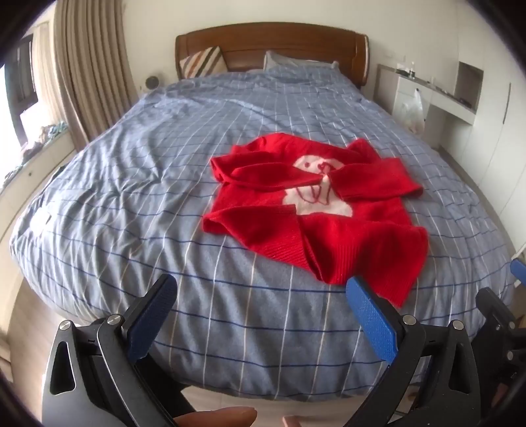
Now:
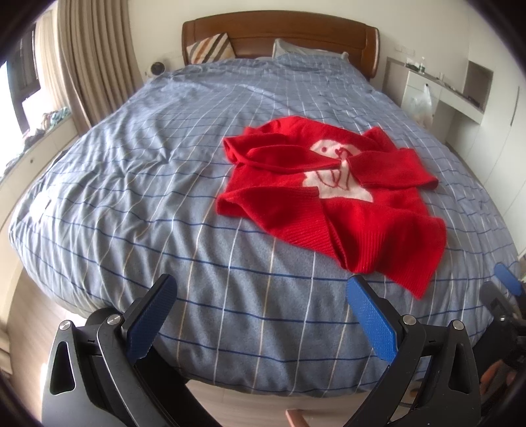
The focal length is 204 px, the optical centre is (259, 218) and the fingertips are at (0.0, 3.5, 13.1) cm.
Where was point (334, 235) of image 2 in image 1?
[309, 250]
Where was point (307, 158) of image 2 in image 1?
[289, 174]
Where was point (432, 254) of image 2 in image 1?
[413, 263]
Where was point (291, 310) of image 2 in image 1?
[271, 319]
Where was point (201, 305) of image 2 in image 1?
[189, 315]
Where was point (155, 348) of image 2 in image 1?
[149, 354]
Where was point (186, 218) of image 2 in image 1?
[176, 235]
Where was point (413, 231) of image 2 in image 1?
[391, 241]
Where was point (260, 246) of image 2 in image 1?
[242, 261]
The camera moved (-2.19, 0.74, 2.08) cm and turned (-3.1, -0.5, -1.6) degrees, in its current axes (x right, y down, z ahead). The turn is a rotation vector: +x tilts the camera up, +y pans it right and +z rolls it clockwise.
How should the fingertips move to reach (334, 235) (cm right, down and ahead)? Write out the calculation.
Same point in image 1: (309, 250)
Lens distortion: too large to triangulate
Estimated depth ≈ 21.0 cm
Right of the camera ≈ 8.1 cm
Down from the camera ≈ 1.8 cm
From the fingertips = (right, down, depth) - fingertips = (8.1, 1.8, 21.0) - (0.0, 3.5, 13.1) = (8.1, -1.7, 7.9) cm
Between the fingers? no
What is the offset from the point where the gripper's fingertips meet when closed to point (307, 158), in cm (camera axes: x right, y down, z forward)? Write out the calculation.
Same point in image 1: (289, 174)
Lens distortion: too large to triangulate
Estimated depth ≈ 33.5 cm
Right of the camera ≈ 8.2 cm
Down from the camera ≈ -10.5 cm
From the fingertips = (right, down, depth) - fingertips = (8.2, -10.5, 33.5) - (0.0, 3.5, 13.1) = (8.2, -14.0, 20.4) cm
Between the fingers? no
